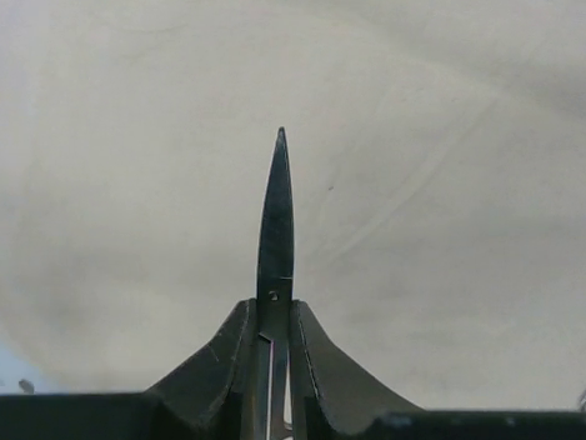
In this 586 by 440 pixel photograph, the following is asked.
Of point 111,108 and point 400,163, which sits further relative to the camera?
point 111,108

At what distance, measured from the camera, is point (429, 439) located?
0.031m

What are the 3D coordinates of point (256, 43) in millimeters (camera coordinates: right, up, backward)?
(-17, 84, -240)

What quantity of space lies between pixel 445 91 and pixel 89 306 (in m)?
0.263

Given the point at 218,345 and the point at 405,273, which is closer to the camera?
the point at 218,345

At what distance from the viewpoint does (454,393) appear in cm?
24.1

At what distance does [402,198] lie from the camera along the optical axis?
0.229 m

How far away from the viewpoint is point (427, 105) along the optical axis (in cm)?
21.5

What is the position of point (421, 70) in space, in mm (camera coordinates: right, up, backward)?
(54, 63, -213)

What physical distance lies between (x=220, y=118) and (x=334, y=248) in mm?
89

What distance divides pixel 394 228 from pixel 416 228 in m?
0.010

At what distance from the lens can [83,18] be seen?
27.7 cm

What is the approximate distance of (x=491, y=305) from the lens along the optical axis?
0.224 meters

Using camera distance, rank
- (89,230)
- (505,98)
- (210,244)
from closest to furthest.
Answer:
(505,98) → (210,244) → (89,230)

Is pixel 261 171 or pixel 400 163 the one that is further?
pixel 261 171

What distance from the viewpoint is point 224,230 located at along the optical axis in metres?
0.272

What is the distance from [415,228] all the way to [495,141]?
0.050 metres

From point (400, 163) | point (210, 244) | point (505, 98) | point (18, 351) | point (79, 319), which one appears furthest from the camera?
point (18, 351)

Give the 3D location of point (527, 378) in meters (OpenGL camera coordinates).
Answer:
(0.109, -0.073, -0.225)

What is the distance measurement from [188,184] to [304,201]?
70mm

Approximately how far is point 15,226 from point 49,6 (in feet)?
0.497

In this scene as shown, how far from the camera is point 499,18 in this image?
0.647 ft

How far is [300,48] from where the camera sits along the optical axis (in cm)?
23.2
